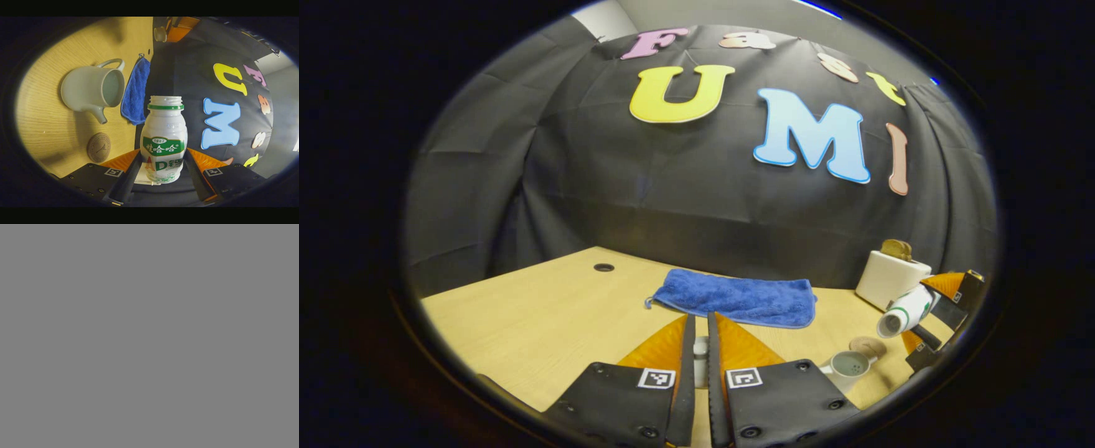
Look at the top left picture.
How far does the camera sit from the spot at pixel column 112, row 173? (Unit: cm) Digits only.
6.4

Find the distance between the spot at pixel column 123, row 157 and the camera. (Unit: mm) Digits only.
111

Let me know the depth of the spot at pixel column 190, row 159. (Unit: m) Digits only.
0.104

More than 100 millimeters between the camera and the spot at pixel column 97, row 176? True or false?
false

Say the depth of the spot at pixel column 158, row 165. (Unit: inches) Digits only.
4.1

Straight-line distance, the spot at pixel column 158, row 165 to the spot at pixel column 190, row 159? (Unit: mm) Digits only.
46

